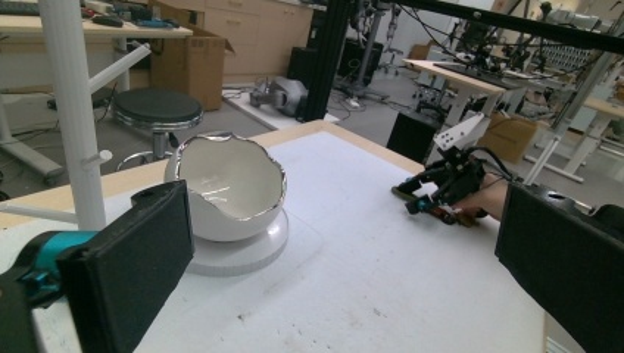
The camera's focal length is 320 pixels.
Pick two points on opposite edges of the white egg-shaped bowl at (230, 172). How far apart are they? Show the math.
Real size ~ 12.5 cm
Edges: (202, 135), (255, 233)
Size in the image = sqrt((255 - 202)**2 + (233 - 135)**2) = 111 px
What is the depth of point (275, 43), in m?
3.280
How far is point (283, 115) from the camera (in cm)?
259.0
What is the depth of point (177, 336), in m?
0.278
